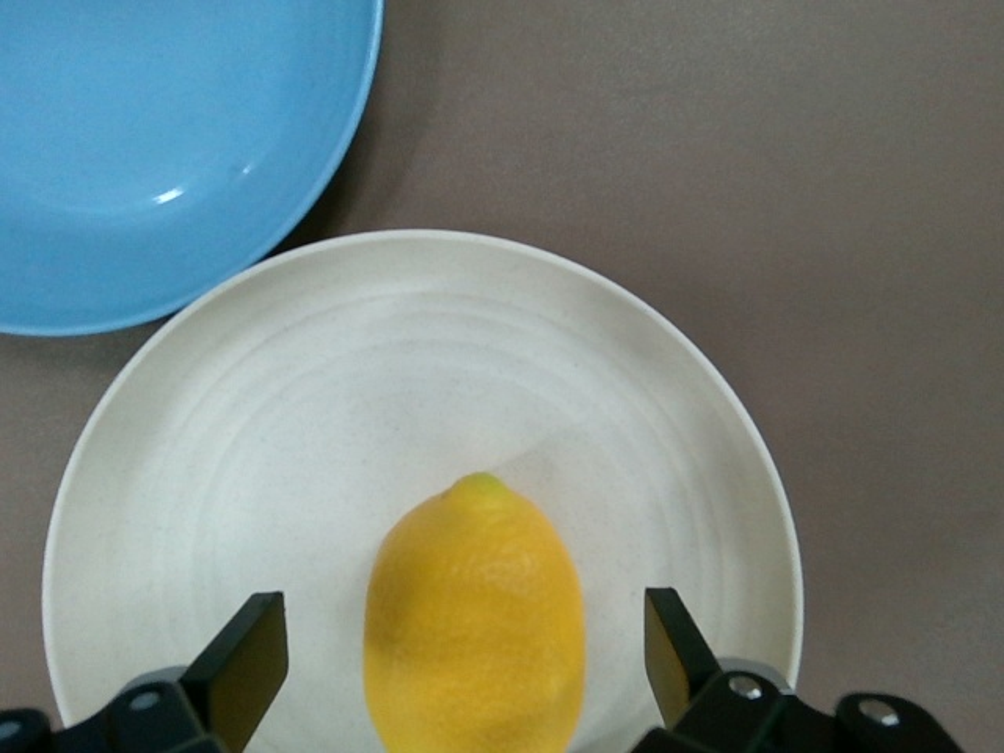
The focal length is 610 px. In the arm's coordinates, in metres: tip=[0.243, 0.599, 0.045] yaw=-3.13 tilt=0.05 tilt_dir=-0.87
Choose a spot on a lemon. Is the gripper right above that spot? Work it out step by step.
Lemon: pixel (472, 614)
Going straight down, the gripper lands at: (466, 599)
Error right in the picture ≈ 0.002 m
Error up in the picture ≈ -0.003 m
Picture right, in the arm's axes = (cos(yaw), sin(yaw)) = (cos(-3.13), sin(-3.13)) = (-1.000, -0.012)
Picture up, in the arm's axes = (-sin(yaw), cos(yaw)) = (0.012, -1.000)
Move = error right × picture right + error up × picture up = 0.002 × (-1.000, -0.012) + (-0.003) × (0.012, -1.000) = (-0.002, 0.003) m
New position = tip + move = (0.243, 0.599) + (-0.002, 0.003) = (0.241, 0.602) m
Length of the move = √((-0.002)² + 0.003²) = 0.004 m
Lined up (within 0.02 m)? 0.004 < 0.02, so yes
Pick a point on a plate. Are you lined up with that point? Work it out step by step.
Plate: pixel (392, 377)
Going straight down, the gripper lands at: (466, 599)
Error right in the picture ≈ -0.025 m
Error up in the picture ≈ 0.058 m
Picture right, in the arm's axes = (cos(yaw), sin(yaw)) = (cos(-3.13), sin(-3.13)) = (-1.000, -0.012)
Picture up, in the arm's axes = (-sin(yaw), cos(yaw)) = (0.012, -1.000)
Move = error right × picture right + error up × picture up = -0.025 × (-1.000, -0.012) + 0.058 × (0.012, -1.000) = (0.026, -0.058) m
New position = tip + move = (0.243, 0.599) + (0.026, -0.058) = (0.269, 0.541) m
Length of the move = √(0.026² + (-0.058)²) = 0.064 m
Lined up (within 0.02 m)? 0.064 ≥ 0.02, so no
